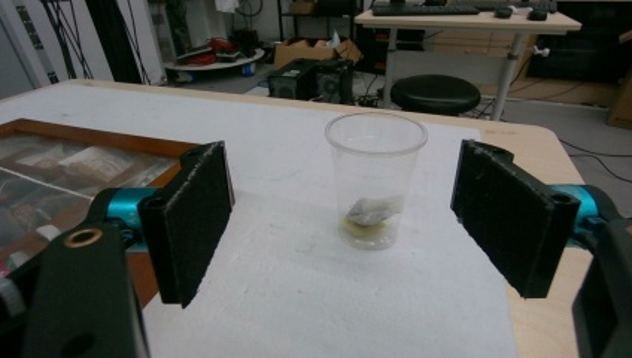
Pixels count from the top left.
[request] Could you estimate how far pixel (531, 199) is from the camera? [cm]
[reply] 7.7 centimetres
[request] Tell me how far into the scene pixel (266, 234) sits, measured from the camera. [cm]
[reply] 27.5 centimetres
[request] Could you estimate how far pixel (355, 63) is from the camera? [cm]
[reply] 270.2 centimetres
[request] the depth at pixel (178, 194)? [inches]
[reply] 3.0 inches
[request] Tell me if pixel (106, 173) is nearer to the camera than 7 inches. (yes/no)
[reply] No
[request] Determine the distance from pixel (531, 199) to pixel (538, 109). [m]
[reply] 2.516 metres
